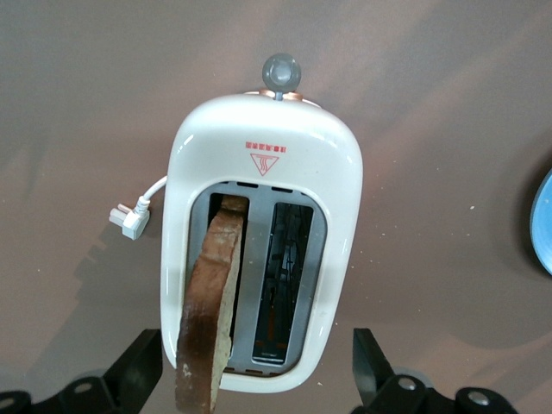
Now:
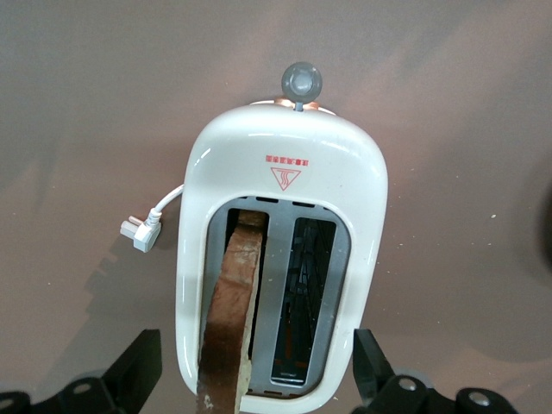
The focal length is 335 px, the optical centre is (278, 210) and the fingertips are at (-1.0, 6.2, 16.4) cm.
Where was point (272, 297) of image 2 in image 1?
[252, 279]
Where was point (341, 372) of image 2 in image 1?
[319, 352]
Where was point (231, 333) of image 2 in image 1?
[209, 306]
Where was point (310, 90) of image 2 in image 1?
[289, 80]
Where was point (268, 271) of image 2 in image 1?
[249, 254]
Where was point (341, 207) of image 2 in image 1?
[318, 192]
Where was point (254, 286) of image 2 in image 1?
[232, 265]
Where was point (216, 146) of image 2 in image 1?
[198, 132]
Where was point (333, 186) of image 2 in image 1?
[309, 172]
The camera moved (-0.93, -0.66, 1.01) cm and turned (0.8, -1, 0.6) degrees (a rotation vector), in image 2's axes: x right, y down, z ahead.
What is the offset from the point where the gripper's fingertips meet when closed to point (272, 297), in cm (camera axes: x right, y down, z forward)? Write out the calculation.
Match in image 1: (252, 279)
Lens distortion: small
Without the rotation = (252, 279) rotated by (-0.8, 1, -0.6) degrees = (259, 284)
Parallax in x = 259 − 272 = -13 px
Pixels from centre = 259 − 278 = -19 px
Depth = (focal length × move right − pixels from centre × move ahead) / parallax = (335 × (-0.93) − (-19) × 1.01) / (-13) = (-311.55 − (-19.19)) / (-13) = -292.36 / (-13) = 22.5 cm
Right of the camera = (x − centre x) × depth / focal length = (272 − 278) × 22.5 / 335 = -0.4 cm
Down from the camera = (y − centre y) × depth / focal length = (297 − 210) × 22.5 / 335 = 5.8 cm
Offset = (right, down, depth) − fingertips = (-0.4, 5.8, 22.5) − (-1.0, 6.2, 16.4) = (0.6, -0.4, 6.1) cm
Would the fingertips close on that exact spot? no
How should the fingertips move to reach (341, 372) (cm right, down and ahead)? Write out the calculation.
Match in image 1: (319, 352)
Lens distortion: small
Without the rotation = (319, 352) rotated by (-0.8, 1, -0.6) degrees = (327, 357)
Parallax in y = 357 − 372 = -15 px
Pixels from centre = 357 − 210 = 147 px
Depth = (focal length × move down − pixels from centre × move ahead) / parallax = (335 × (-0.66) − 147 × 1.01) / (-15) = (-221.1 − 148.47) / (-15) = -369.57 / (-15) = 24.6 cm
Right of the camera = (x − centre x) × depth / focal length = (341 − 278) × 24.6 / 335 = 4.6 cm
Down from the camera = (y − centre y) × depth / focal length = (372 − 210) × 24.6 / 335 = 11.9 cm
Offset = (right, down, depth) − fingertips = (4.6, 11.9, 24.6) − (-1.0, 6.2, 16.4) = (5.6, 5.7, 8.2) cm
Would the fingertips close on that exact spot? no
